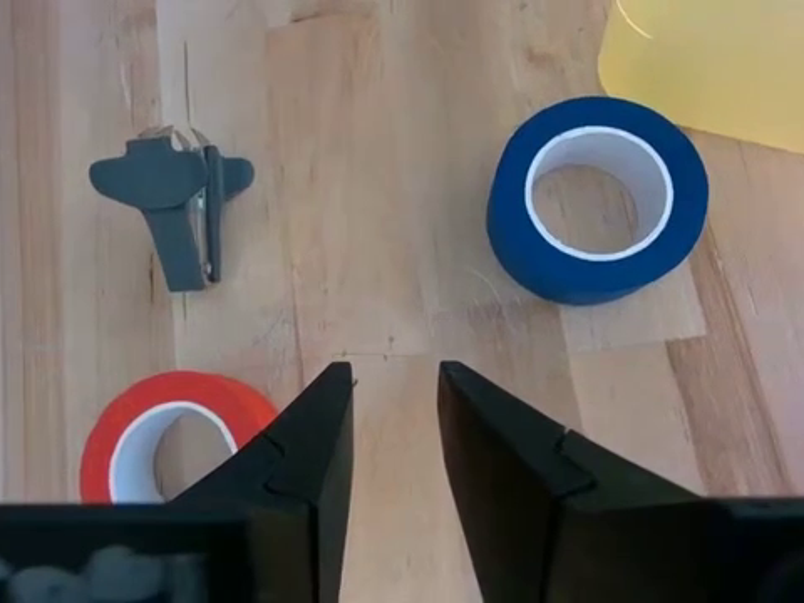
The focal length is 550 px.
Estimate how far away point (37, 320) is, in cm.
20.7
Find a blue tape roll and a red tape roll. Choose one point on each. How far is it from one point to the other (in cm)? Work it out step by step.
Blue tape roll: at (602, 133), depth ~ 16.4 cm
Red tape roll: at (170, 394), depth ~ 16.9 cm
Difference in the image plane ~ 15.4 cm
Depth difference = 16.9 - 16.4 = 0.5 cm
Total distance = sqrt(difference in the image plane**2 + depth difference**2) = sqrt(15.4**2 + 0.5**2) = 15.4 cm
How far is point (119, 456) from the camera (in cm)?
16.8
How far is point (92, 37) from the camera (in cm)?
22.7
